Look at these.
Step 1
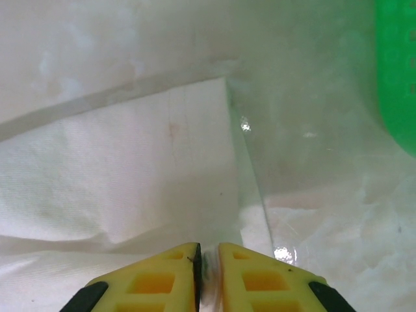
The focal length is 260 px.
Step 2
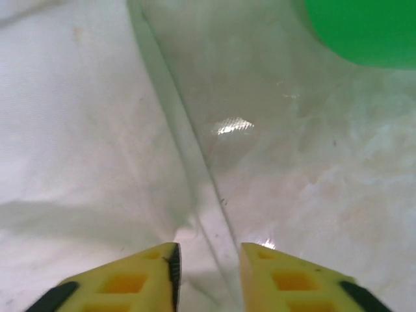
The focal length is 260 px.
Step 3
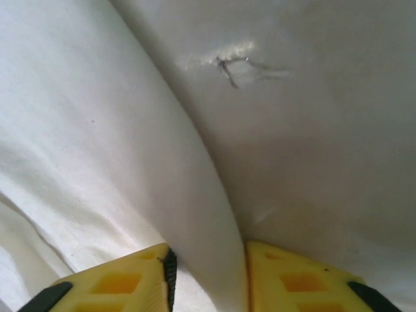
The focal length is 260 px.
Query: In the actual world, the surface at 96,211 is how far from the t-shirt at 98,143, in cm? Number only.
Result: 3.6
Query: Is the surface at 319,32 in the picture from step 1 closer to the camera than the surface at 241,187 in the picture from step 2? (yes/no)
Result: Yes.
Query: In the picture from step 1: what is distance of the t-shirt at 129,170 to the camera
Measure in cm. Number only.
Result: 10.3
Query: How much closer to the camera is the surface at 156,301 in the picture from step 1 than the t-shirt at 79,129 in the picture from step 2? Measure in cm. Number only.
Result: 5.4
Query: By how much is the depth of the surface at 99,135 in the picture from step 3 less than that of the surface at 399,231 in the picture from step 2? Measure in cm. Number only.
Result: 5.5
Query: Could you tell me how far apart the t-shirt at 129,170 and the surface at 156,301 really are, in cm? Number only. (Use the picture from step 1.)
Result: 5.6
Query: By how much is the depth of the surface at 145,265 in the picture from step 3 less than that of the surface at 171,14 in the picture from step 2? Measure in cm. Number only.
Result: 3.5
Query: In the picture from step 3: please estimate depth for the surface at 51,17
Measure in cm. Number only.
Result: 6.8
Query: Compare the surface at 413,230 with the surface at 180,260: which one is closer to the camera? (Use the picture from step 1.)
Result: surface at 180,260
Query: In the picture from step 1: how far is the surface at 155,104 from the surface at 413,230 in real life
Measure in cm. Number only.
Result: 13.1
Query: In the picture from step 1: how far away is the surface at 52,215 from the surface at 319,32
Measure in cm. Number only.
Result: 12.9
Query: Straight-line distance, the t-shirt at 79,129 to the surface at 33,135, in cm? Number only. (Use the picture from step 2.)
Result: 1.9
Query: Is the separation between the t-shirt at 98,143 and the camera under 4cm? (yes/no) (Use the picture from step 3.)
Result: No.
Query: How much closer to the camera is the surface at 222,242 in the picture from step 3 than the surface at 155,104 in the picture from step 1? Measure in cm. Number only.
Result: 2.2
